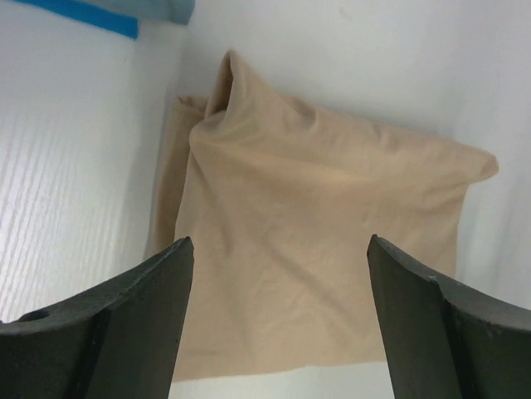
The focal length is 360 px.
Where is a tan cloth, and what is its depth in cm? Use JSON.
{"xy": [310, 178], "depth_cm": 26.6}
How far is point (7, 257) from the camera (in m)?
0.218
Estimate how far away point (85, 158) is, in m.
0.229
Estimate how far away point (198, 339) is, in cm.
23.9
